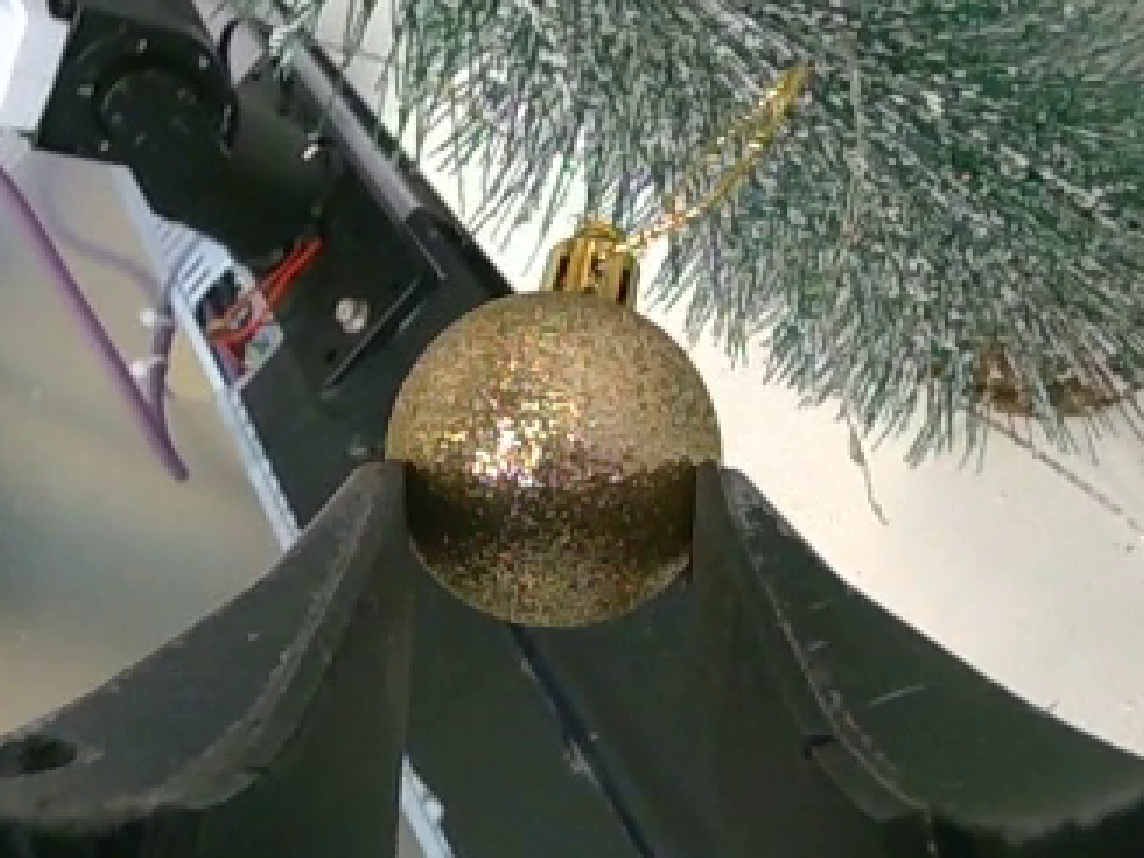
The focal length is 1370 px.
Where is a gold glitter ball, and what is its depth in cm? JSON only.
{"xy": [558, 421], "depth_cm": 14.4}
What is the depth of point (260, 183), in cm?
56.5
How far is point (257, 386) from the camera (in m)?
0.59
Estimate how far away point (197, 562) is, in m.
0.58
